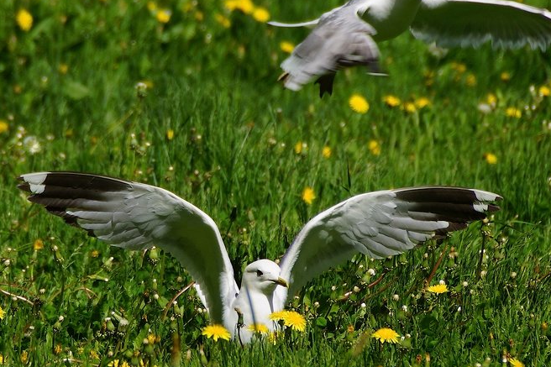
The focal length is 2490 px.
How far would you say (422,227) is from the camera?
763cm

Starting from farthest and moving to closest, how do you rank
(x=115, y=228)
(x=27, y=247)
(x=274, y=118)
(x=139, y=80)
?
1. (x=139, y=80)
2. (x=274, y=118)
3. (x=27, y=247)
4. (x=115, y=228)

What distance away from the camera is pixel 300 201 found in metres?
9.66

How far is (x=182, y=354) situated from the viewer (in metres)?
7.23

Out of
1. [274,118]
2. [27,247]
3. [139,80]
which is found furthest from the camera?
[139,80]

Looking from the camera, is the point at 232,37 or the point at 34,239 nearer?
the point at 34,239

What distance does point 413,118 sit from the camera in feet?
38.2

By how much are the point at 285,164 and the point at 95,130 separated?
1520 millimetres

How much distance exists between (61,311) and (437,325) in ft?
4.24

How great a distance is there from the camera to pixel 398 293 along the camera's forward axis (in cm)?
819

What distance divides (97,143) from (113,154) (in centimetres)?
31

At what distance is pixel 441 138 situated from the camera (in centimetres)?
1127

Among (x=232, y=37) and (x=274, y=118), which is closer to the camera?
(x=274, y=118)

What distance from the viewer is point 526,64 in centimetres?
1287

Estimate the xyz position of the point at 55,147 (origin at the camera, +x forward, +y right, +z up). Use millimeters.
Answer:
(10688, -943, 155)

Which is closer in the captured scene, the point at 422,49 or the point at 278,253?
the point at 278,253

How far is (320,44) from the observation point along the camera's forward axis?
751 centimetres

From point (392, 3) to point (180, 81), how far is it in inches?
145

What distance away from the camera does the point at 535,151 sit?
34.7 feet

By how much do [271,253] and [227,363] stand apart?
1.86 m

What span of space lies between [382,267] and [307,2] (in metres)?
5.49

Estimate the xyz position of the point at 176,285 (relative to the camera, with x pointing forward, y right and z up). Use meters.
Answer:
(8.48, -0.34, -0.35)

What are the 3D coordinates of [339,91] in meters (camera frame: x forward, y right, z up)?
(12.47, 0.32, 0.46)
